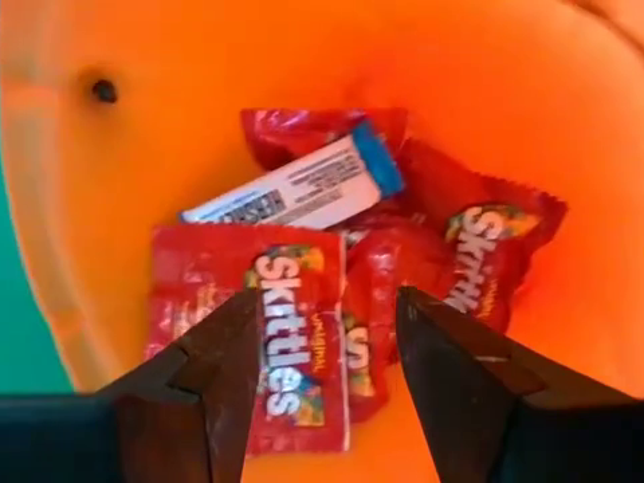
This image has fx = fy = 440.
Depth of point (416, 326) minus depth of point (491, 439)?
about 2.5 cm
Guess how far point (554, 370) is from the lens.
about 6.7 cm
Depth of point (471, 369) from the viewer?
about 7.3 cm
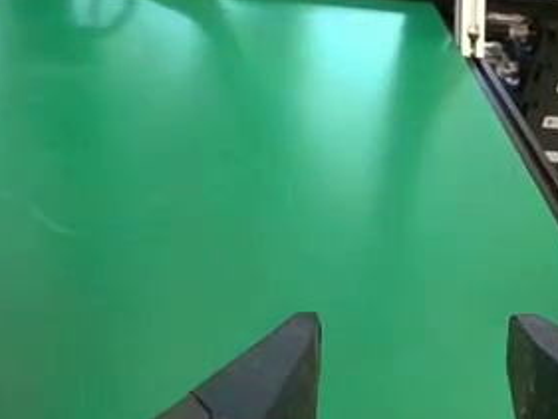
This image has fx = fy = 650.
Guess how far point (362, 404) is from the lens.
about 24.5 cm
Depth of point (356, 42) from the viewer?
about 50.6 cm
